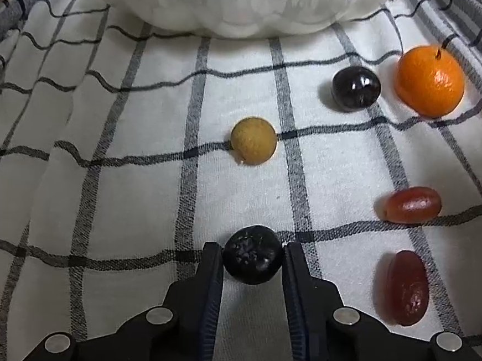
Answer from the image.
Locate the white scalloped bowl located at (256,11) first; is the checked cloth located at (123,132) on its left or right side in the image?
left
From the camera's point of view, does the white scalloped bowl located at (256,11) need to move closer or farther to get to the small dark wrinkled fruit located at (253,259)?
closer
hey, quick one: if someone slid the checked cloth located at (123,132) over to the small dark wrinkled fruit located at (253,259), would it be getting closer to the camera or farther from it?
closer
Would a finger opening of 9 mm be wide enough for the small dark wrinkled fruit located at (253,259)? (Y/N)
N
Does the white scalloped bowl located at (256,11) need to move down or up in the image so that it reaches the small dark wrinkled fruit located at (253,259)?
down
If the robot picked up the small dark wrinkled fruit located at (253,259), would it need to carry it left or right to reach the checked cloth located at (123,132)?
left
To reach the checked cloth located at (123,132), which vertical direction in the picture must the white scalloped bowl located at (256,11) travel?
down
